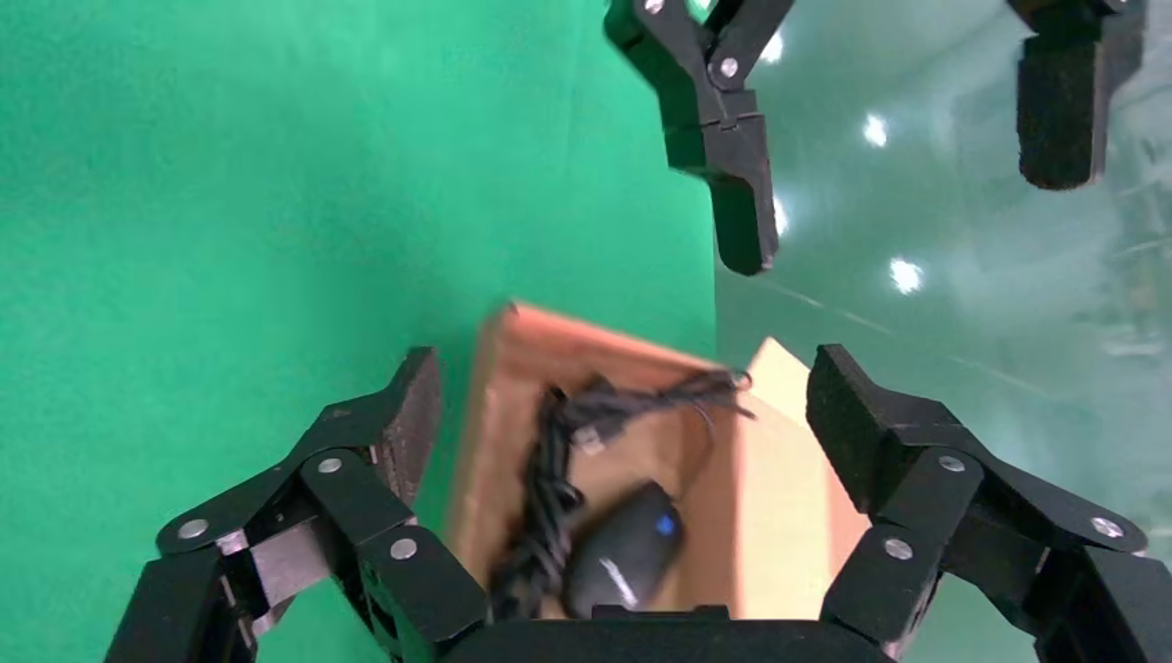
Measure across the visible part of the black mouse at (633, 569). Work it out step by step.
True size ≈ 6.3 cm
Endpoints: (591, 527), (657, 594)
Size in pixels = √((657 − 591)² + (594 − 527)²) = 94 px
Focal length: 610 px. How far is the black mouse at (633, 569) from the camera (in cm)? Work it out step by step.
Distance from the camera = focal length × true size ÷ size in pixels = 610 × 6.3 ÷ 94 = 40.9 cm
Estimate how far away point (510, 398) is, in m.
0.389
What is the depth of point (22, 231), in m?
0.277
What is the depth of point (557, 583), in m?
0.354
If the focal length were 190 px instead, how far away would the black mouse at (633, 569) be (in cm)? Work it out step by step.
Distance from the camera = focal length × true size ÷ size in pixels = 190 × 6.3 ÷ 94 = 12.7 cm
